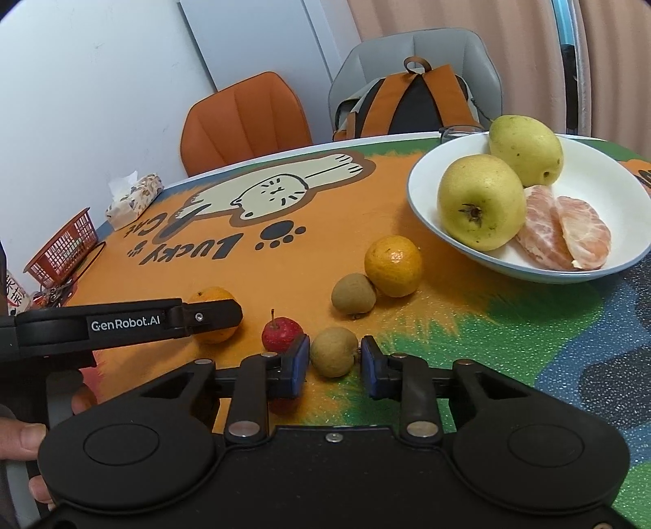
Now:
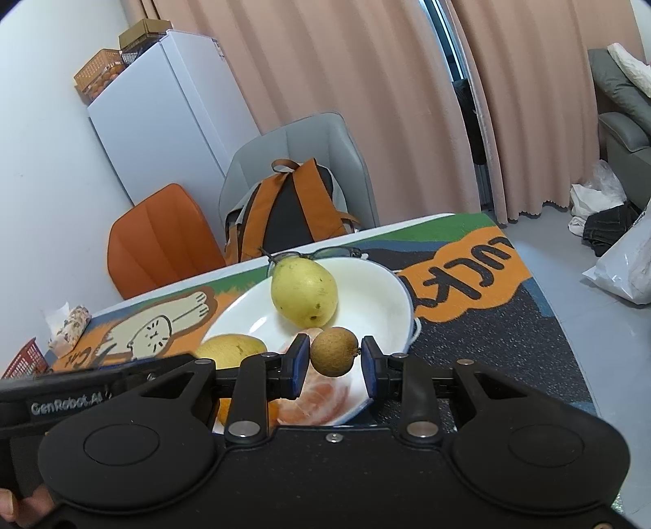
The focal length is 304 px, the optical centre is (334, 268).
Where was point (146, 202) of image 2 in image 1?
[235, 87]
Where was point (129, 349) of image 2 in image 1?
[236, 206]
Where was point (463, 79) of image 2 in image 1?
[569, 45]
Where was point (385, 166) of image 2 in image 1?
hidden
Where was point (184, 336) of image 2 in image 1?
[333, 189]
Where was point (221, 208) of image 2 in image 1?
[331, 96]
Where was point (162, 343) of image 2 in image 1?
[295, 196]
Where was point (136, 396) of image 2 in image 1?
on the gripper
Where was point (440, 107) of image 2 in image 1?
[546, 63]
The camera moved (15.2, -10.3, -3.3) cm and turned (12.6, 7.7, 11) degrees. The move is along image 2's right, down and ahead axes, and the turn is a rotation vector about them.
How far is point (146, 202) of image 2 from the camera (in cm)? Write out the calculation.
Same point in image 1: (235, 87)
Lens distortion: too large to triangulate
Estimated depth ≈ 103.6 cm
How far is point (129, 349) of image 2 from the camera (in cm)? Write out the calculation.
Same point in image 1: (236, 206)
Lens distortion: too large to triangulate
Estimated depth ≈ 41.1 cm
